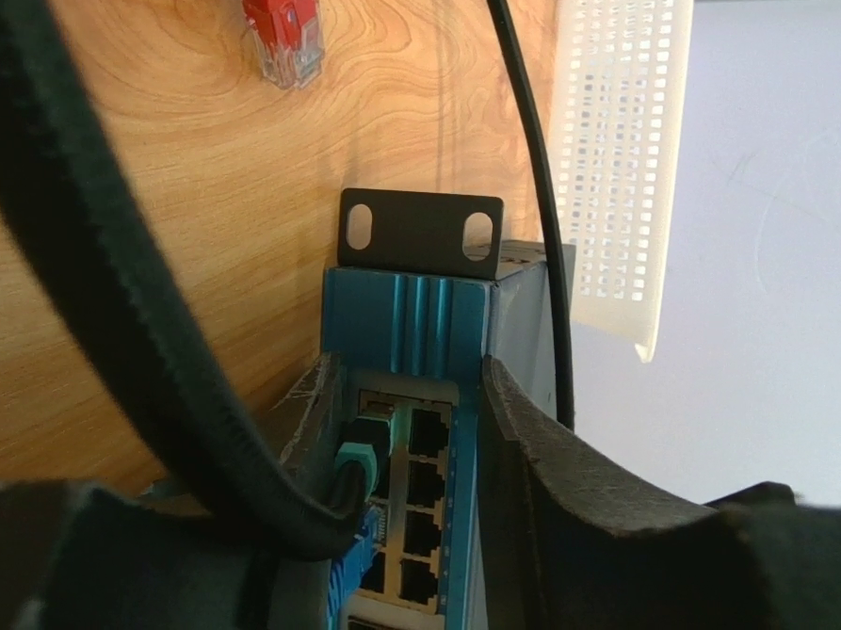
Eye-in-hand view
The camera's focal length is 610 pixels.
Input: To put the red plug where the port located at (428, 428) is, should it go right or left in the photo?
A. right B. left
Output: A
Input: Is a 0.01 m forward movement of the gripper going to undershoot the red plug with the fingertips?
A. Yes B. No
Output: A
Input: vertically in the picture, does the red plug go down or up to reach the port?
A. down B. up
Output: A
